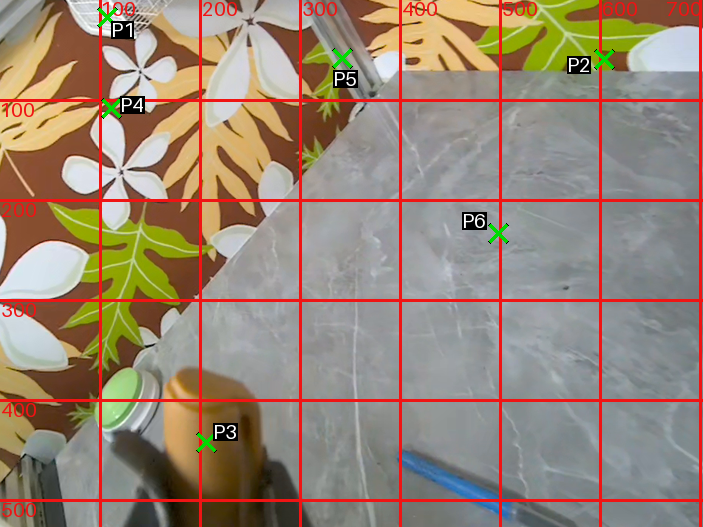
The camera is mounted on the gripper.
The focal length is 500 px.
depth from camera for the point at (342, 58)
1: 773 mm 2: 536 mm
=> 1
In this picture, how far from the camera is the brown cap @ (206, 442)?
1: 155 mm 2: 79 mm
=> 2
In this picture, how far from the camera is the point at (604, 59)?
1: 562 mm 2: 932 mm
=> 1
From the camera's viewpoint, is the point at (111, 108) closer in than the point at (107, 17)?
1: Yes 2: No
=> 2
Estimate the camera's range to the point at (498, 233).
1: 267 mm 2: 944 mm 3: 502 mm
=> 3
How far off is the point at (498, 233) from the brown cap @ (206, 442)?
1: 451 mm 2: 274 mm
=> 1
